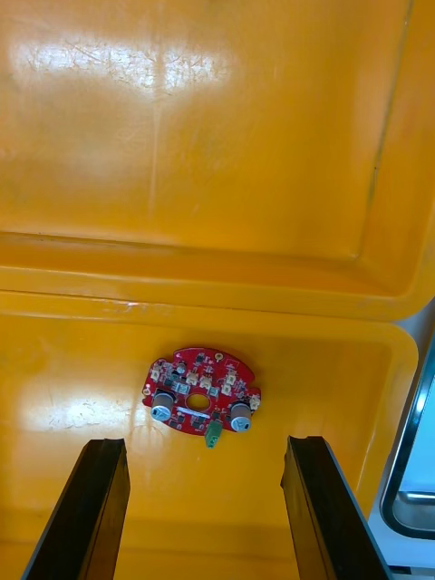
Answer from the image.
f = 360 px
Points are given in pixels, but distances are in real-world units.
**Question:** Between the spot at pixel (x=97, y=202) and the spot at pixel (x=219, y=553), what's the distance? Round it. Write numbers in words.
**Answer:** Thirty-five centimetres.

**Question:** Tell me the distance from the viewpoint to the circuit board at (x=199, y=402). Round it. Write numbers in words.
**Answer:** Twenty-nine centimetres.

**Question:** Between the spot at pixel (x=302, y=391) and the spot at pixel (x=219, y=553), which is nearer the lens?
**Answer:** The spot at pixel (x=302, y=391).

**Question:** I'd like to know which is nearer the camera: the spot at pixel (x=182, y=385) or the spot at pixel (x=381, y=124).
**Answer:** The spot at pixel (x=381, y=124).

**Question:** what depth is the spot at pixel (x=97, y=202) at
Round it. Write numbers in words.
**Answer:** Twenty-five centimetres.

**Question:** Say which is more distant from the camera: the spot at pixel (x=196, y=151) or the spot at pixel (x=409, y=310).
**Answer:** The spot at pixel (x=196, y=151).

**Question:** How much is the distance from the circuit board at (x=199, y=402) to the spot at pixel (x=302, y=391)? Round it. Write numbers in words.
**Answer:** Eight centimetres.

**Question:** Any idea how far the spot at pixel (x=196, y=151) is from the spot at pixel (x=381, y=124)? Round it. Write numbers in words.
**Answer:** Thirteen centimetres.

